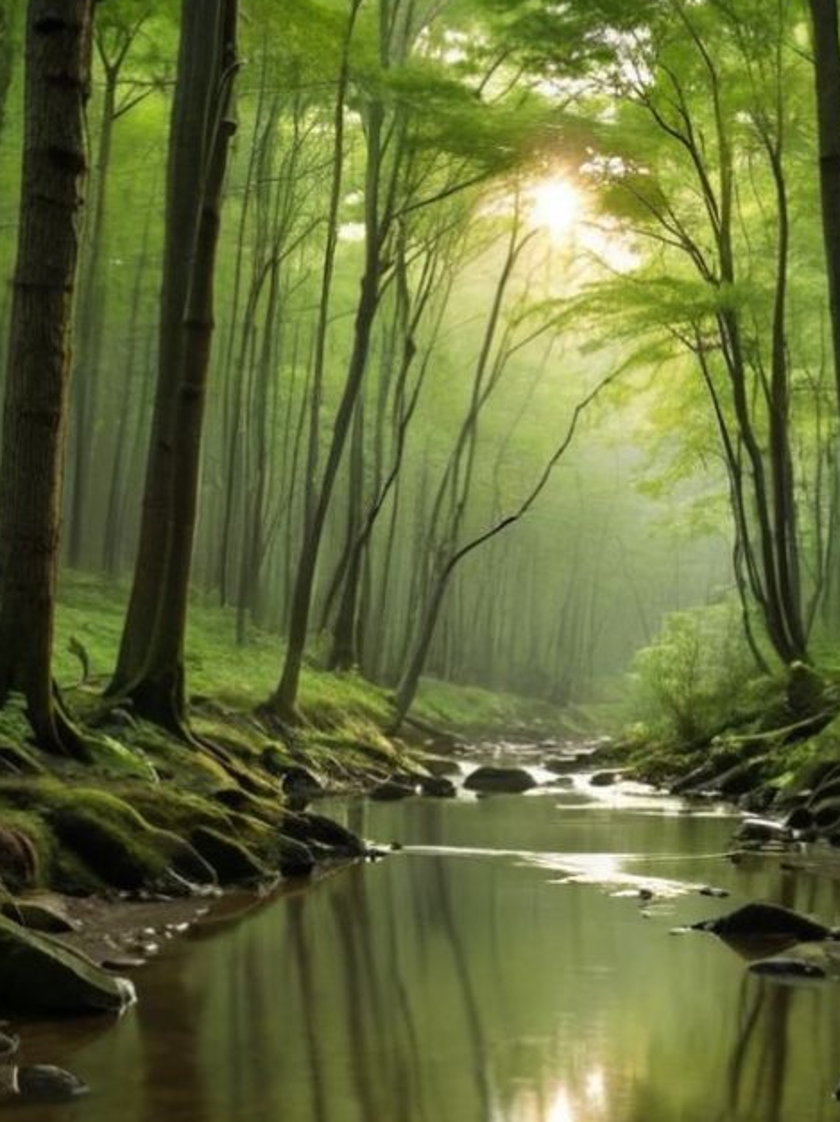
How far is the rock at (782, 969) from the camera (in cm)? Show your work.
Edges: (748, 966), (826, 968)
True size ≈ 32.9 cm
Size in pixels = √((826 − 748)² + (968 − 966)²) = 78 px
Focal length ≈ 1390 px
Distance = focal length × true size / size in pixels = 1390 × 32.9 / 78 = 586.3 cm
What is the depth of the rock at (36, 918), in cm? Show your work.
Edges: (1, 905), (80, 928)
True size ≈ 33.1 cm
Size in pixels = √((80 − 1)² + (928 − 905)²) = 82 px
Distance = focal length × true size / size in pixels = 1390 × 33.1 / 82 = 561.1 cm
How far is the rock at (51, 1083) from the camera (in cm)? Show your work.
Edges: (15, 1085), (85, 1085)
True size ≈ 19.1 cm
Size in pixels = 85 − 15 = 70 px
Distance = focal length × true size / size in pixels = 1390 × 19.1 / 70 = 379.3 cm
